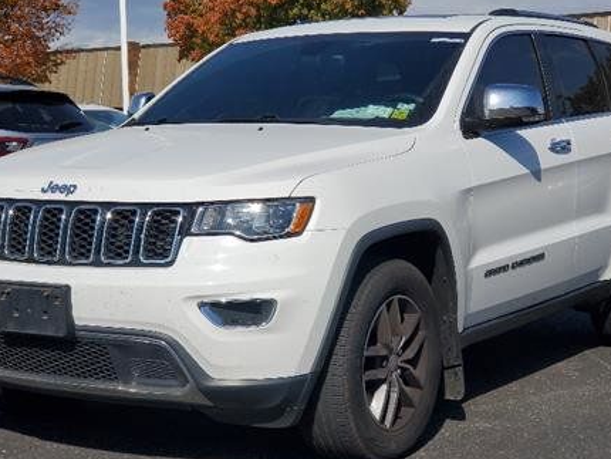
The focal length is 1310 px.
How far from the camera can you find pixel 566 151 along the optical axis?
642cm

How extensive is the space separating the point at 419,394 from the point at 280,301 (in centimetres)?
96

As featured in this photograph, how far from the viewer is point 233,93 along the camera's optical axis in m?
6.21

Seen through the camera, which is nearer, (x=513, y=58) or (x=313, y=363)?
(x=313, y=363)

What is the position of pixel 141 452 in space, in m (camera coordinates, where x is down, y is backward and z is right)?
(0.92, -5.41, -0.68)

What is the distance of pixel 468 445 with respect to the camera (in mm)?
5397

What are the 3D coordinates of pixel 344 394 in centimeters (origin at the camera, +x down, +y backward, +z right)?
(61, -483, 14)

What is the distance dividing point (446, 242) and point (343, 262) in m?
0.79

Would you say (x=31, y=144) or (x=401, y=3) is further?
(x=401, y=3)

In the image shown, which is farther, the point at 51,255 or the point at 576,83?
the point at 576,83

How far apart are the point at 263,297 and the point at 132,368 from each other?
0.59 metres

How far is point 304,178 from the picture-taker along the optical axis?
15.5 ft

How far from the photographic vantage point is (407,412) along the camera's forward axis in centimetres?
523

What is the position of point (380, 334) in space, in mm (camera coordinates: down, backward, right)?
(405, -5066, 288)

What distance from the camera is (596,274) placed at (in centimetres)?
685

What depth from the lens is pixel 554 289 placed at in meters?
6.40

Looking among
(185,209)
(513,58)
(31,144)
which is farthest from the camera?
(31,144)

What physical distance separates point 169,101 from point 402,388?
6.79 feet

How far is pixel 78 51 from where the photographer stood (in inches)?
1722

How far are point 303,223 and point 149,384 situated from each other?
818mm

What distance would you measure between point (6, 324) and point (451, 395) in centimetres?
182

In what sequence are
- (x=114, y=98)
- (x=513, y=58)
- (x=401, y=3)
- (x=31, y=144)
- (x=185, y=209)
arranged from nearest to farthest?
(x=185, y=209), (x=513, y=58), (x=31, y=144), (x=401, y=3), (x=114, y=98)

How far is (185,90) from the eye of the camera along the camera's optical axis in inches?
257
